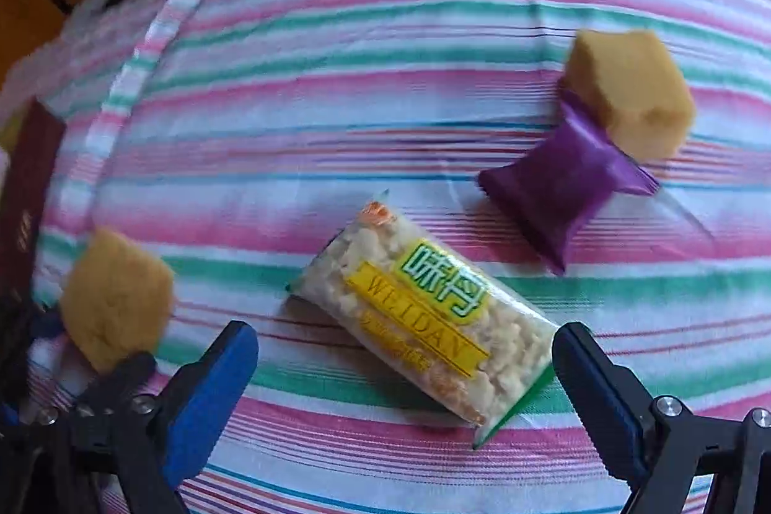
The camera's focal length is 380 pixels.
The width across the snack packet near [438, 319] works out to 4.8 cm.
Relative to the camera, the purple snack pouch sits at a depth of 14.1 cm.
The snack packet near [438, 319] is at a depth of 13.4 cm.
